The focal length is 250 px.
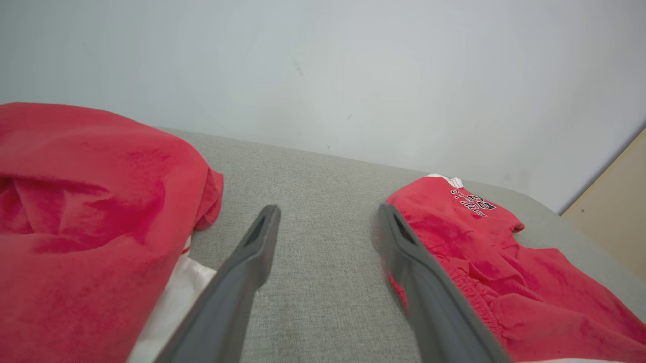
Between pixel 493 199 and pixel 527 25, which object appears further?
pixel 527 25

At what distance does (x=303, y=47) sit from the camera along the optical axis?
20.33 inches

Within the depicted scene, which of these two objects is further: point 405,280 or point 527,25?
point 527,25

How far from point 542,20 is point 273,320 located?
880 millimetres

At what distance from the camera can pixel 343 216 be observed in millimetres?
252

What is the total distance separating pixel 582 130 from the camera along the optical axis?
2.800 ft

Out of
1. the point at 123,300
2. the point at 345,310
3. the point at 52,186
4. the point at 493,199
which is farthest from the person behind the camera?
the point at 493,199

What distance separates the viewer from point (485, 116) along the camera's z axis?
72.2 cm

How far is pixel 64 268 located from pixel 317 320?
5.13 inches

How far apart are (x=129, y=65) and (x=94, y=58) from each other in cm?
5.7

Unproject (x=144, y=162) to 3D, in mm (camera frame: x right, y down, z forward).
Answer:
(-117, -10, 161)

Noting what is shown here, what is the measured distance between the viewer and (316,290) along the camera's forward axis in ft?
0.573

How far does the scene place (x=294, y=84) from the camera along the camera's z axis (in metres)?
0.555

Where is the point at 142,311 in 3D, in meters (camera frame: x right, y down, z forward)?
(-0.077, 0.058, 0.104)

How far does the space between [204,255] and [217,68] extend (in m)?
0.449

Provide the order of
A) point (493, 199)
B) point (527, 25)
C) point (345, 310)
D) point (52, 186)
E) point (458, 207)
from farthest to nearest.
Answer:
point (527, 25), point (493, 199), point (458, 207), point (345, 310), point (52, 186)

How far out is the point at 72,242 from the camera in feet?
0.338

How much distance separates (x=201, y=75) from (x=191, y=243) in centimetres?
44.0

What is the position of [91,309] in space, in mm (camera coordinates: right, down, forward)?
(-86, 49, 88)

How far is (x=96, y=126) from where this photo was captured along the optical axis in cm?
16.4

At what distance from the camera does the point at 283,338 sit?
0.472ft

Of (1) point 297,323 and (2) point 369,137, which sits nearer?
(1) point 297,323

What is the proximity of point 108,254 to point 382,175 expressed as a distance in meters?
0.324
